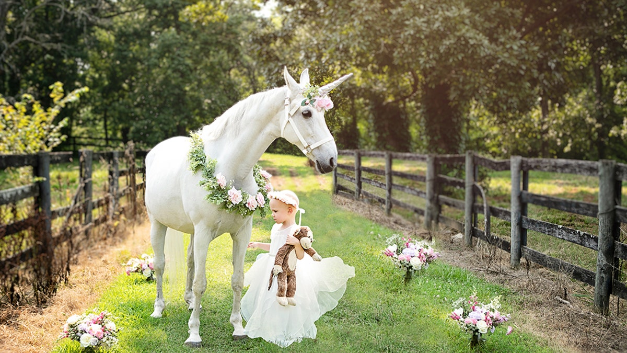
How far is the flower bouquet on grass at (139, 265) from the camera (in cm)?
544.5
